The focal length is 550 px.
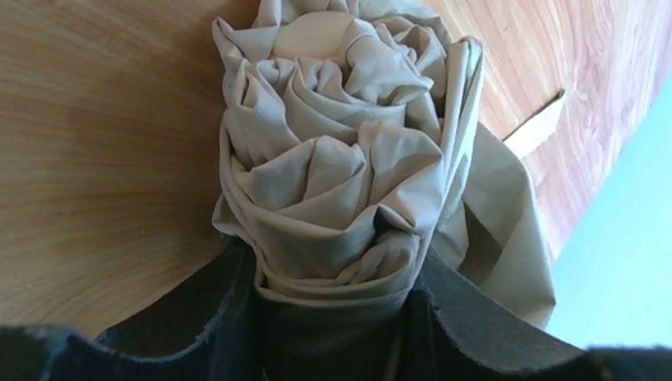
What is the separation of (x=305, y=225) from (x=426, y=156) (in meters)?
0.027

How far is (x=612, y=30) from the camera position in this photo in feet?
1.175

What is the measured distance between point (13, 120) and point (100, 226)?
0.103 ft

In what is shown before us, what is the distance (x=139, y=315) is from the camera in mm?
83

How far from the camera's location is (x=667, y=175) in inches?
29.46

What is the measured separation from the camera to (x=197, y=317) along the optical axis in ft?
0.267

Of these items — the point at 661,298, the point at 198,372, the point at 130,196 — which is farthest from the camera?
the point at 661,298

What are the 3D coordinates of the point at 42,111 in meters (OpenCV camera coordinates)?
(-0.048, -0.013, 0.090)

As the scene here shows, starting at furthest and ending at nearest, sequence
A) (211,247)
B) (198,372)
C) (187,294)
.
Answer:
(211,247) > (187,294) > (198,372)

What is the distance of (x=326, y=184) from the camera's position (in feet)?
0.341

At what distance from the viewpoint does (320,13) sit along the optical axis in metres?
0.115

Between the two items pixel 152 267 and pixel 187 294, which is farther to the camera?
pixel 152 267

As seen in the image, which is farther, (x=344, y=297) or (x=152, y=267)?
(x=152, y=267)

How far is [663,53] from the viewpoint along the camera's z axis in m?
0.585

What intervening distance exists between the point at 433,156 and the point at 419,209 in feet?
0.037

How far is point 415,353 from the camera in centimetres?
10.1

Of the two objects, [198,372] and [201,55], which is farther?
[201,55]

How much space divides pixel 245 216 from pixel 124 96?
0.032 metres

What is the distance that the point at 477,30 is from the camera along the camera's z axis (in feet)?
0.659

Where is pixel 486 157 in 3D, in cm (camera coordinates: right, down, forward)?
(4.3, -0.9, 15.8)

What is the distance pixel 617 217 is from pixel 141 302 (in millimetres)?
765

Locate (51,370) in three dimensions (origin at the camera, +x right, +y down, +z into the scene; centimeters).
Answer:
(-2.0, 1.2, 3.8)
